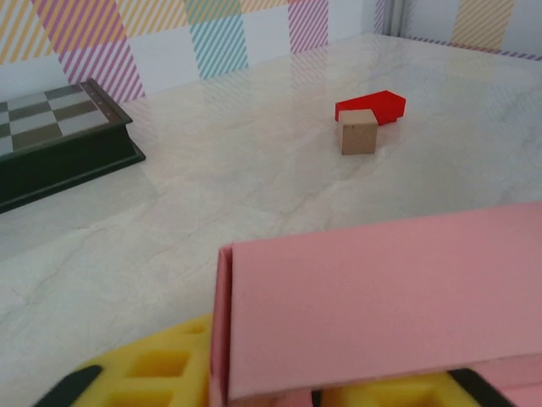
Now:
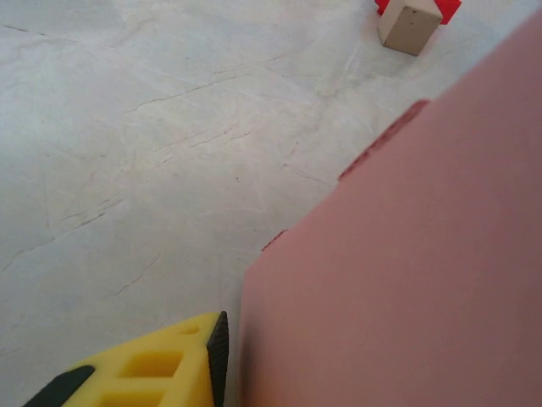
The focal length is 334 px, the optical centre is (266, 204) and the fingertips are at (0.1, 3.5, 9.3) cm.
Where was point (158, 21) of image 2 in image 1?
[167, 193]
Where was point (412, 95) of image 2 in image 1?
[364, 190]
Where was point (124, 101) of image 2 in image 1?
[141, 258]
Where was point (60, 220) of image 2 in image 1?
[96, 350]
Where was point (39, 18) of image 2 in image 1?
[95, 216]
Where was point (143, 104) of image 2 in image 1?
[152, 257]
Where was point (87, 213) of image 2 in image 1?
[111, 342]
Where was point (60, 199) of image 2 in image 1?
[97, 335]
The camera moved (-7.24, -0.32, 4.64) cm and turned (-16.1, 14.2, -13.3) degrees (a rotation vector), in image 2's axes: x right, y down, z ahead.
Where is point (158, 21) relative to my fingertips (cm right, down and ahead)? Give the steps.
Match in image 1: (167, 193)
Lens distortion: small
Corrected for the turn = (167, 193) rotated by (16.1, -14.2, 13.3) degrees = (76, 50)
Shift in x = 76 - 158 = -82 px
Pixels from centre = 76 - 266 = -190 px
Depth = (focal length × move right - pixels from centre × move ahead) / shift = (334 × (-7.24) - (-190) × 4.64) / (-82) = (-2418.16 - (-881.6)) / (-82) = -1536.56 / (-82) = 18.7 cm
Right of the camera = (x - centre x) × depth / focal length = (158 - 266) × 18.7 / 334 = -6.0 cm
Down from the camera = (y - centre y) × depth / focal length = (21 - 204) × 18.7 / 334 = -10.2 cm
From the fingertips = (right, down, depth) - fingertips = (-6.0, -10.2, 18.7) - (0.1, 3.5, 9.3) = (-6.1, -13.7, 9.4) cm
Would the fingertips close on that exact spot? no
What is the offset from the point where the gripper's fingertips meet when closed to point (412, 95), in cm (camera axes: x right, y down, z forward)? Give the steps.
Match in image 1: (364, 190)
Lens distortion: small
Corrected for the turn = (364, 190) rotated by (16.1, -14.2, 13.3) degrees = (293, 109)
Shift in x = 293 - 412 = -119 px
Pixels from centre = 293 - 266 = 27 px
Depth = (focal length × move right - pixels from centre × move ahead) / shift = (334 × (-7.24) - 27 × 4.64) / (-119) = (-2418.16 - 125.28) / (-119) = -2543.44 / (-119) = 21.4 cm
Right of the camera = (x - centre x) × depth / focal length = (412 - 266) × 21.4 / 334 = 9.4 cm
Down from the camera = (y - centre y) × depth / focal length = (95 - 204) × 21.4 / 334 = -7.0 cm
From the fingertips = (right, down, depth) - fingertips = (9.4, -7.0, 21.4) - (0.1, 3.5, 9.3) = (9.3, -10.5, 12.1) cm
Would the fingertips close on that exact spot? no
